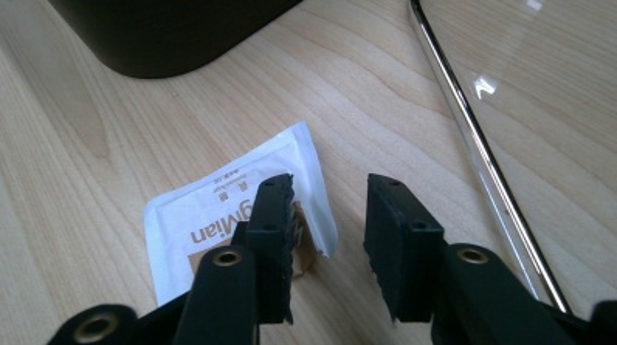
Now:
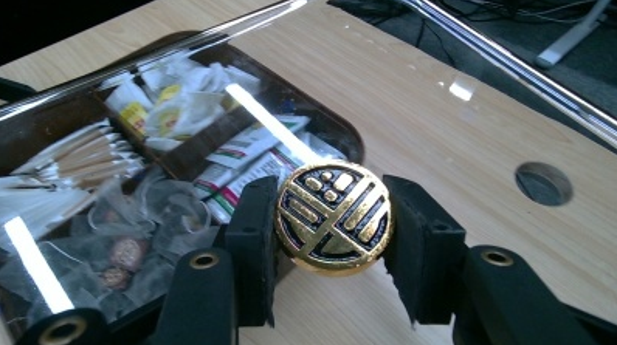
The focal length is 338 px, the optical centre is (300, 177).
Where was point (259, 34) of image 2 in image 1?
out of view
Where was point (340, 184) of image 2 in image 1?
moved
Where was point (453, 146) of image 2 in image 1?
out of view
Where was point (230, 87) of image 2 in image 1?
out of view
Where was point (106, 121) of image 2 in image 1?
out of view
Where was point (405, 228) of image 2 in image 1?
on the gripper
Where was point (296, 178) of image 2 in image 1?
moved
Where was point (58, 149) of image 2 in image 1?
out of view
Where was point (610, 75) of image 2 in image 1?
out of view
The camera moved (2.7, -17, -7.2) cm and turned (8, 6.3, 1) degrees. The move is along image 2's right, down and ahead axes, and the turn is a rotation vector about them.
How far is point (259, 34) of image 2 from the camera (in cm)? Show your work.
Match in image 1: out of view, so can't triangulate
Estimated depth ≈ 44.8 cm
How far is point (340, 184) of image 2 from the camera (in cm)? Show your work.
Match in image 1: it moved, so can't triangulate
Estimated depth ≈ 9.3 cm
